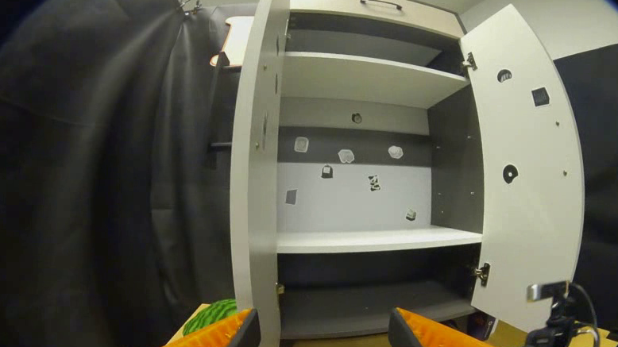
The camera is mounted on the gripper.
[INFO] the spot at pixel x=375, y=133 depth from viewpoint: 30.0 in.
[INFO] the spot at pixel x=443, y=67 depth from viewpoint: 24.8 in.
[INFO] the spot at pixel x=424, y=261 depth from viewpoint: 27.2 in.
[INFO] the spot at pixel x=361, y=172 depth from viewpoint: 29.5 in.
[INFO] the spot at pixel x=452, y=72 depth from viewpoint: 23.3 in.
